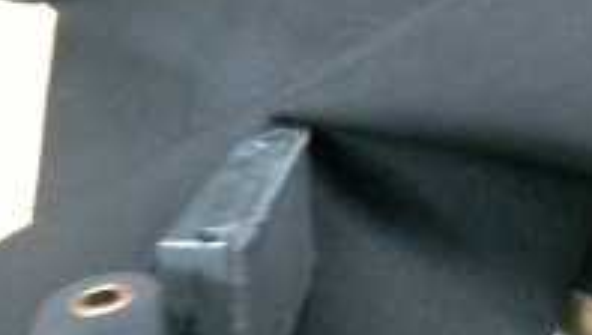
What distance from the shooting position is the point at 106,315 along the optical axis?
0.212 feet

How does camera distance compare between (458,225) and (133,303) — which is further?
(458,225)

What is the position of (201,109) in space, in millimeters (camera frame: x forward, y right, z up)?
(129, -17, 11)

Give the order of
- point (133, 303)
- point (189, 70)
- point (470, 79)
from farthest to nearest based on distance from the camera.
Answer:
1. point (189, 70)
2. point (470, 79)
3. point (133, 303)

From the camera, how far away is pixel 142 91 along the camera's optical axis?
136 millimetres

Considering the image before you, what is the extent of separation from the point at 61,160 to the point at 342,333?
0.250 feet

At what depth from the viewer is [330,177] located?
10.1cm

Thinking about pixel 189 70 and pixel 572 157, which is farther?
pixel 189 70

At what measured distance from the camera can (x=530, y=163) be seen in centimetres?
9.2

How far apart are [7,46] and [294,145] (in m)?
0.111

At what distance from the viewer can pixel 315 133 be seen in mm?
100

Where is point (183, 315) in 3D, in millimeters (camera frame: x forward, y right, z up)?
(69, -11, -15)

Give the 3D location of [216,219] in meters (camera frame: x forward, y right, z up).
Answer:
(0.073, -0.008, -0.005)

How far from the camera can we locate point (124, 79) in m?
0.139

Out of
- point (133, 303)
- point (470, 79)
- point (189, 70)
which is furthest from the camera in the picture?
point (189, 70)

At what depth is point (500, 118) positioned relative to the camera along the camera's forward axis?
89 millimetres

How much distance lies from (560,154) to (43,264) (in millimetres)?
81

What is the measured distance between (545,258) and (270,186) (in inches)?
1.73

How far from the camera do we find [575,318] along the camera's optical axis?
9.2cm

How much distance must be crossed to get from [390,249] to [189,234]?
3.7 cm

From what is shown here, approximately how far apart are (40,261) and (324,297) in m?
0.046

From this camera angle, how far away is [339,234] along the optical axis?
0.325 feet
